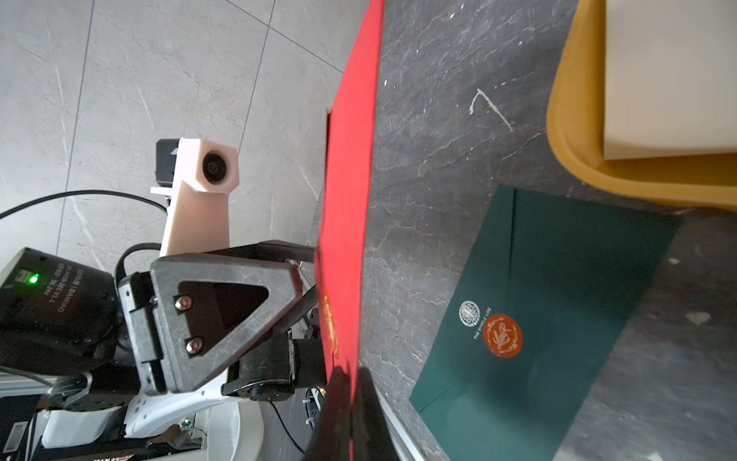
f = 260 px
Scanning the photo from top to bottom, which of the dark green envelope or the round orange-red seal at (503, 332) would you reach first?
A. the round orange-red seal B. the dark green envelope
B

Between the round orange-red seal and the image centre, which has the smaller pixel x-coordinate, the object or the centre?
A. the object B. the centre
B

